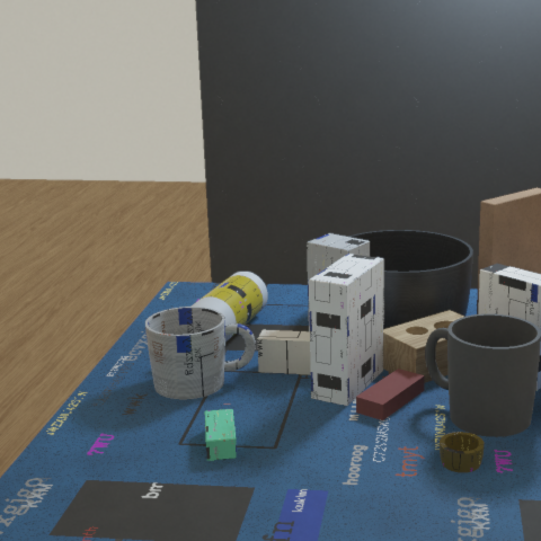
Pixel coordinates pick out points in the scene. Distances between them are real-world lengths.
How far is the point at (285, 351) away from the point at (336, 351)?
about 3.6 in
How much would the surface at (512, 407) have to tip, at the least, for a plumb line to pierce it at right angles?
about 86 deg
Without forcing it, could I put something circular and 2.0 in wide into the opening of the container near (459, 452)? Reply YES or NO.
NO
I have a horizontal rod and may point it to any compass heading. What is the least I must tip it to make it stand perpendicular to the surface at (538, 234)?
about 0 deg
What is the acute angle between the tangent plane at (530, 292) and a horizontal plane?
about 90 deg
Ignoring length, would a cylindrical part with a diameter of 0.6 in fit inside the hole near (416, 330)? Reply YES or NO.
YES
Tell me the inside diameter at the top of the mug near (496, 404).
about 3.0 in
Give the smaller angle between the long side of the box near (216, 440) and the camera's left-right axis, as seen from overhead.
about 85 deg
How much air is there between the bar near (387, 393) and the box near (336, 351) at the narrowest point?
about 0.5 in
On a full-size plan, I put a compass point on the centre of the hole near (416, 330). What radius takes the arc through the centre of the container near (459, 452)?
about 7.8 in
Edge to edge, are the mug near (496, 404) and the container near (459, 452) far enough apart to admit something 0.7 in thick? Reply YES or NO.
YES
